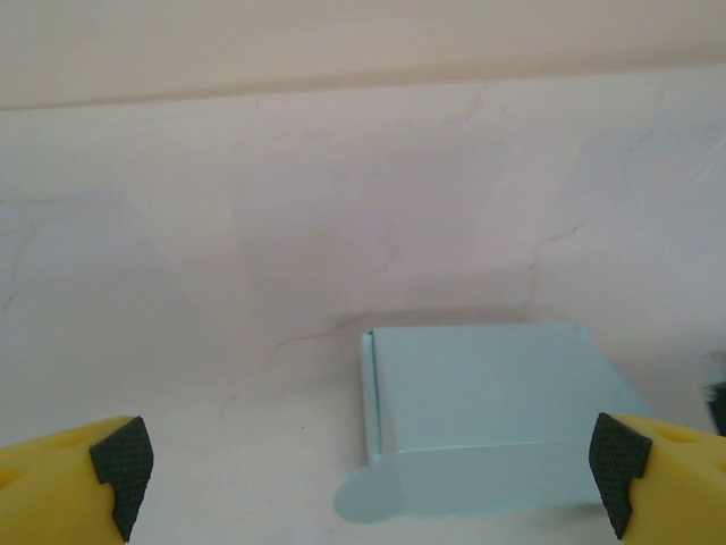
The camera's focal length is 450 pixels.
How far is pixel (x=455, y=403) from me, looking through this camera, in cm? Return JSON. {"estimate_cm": 24.2}
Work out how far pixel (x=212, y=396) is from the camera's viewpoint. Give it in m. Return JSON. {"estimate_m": 0.310}
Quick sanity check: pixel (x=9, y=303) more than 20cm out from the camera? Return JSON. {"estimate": true}
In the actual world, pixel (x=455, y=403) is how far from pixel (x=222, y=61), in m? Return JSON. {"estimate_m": 0.400}
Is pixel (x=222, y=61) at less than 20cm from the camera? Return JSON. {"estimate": false}
